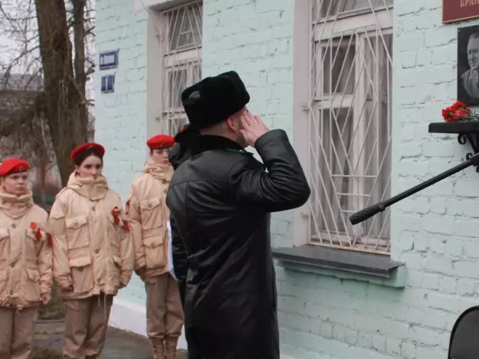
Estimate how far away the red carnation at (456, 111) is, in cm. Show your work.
Opposite edges: (441, 111), (470, 111)
Actual span ≈ 14.4 cm
Span in pixels = 470 − 441 = 29 px
Focal length ≈ 780 px
Depth = focal length × actual span ÷ span in pixels = 780 × 14.4 ÷ 29 = 387.3 cm
